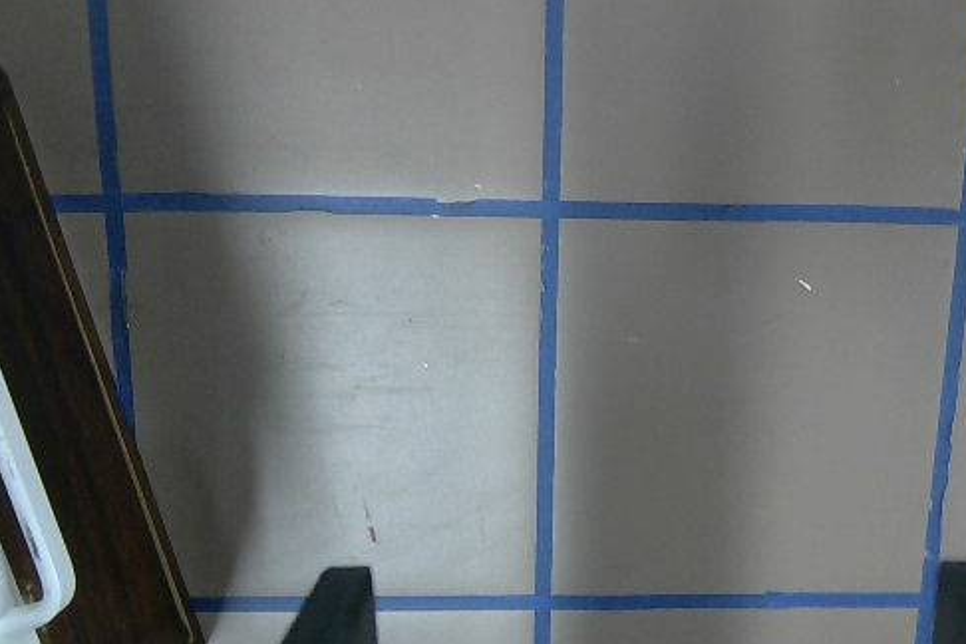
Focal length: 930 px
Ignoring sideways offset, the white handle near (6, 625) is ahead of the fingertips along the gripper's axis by 7.3 in.
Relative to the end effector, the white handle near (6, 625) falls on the left.
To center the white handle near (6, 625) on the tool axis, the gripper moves 9.7 in left and 4.3 in down.
